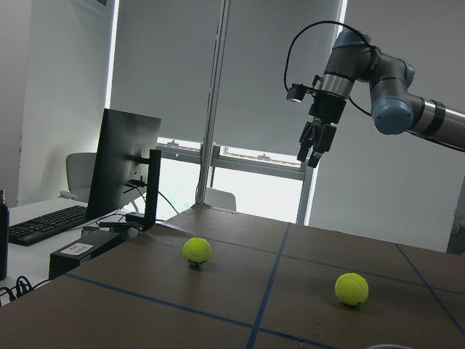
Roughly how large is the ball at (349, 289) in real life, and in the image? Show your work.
Real size ≈ 6.8 cm
Endpoints: (335, 289), (368, 289)
Apparent size = 368 − 335 = 33 px
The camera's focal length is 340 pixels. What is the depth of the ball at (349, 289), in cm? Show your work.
Distance = focal length × real size / apparent size = 340 × 6.8 / 33 = 70.1 cm
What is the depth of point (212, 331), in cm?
56.8
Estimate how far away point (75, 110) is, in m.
2.417
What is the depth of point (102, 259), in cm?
77.1
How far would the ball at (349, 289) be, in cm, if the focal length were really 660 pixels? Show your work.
Distance = focal length × real size / apparent size = 660 × 6.8 / 33 = 136.0 cm
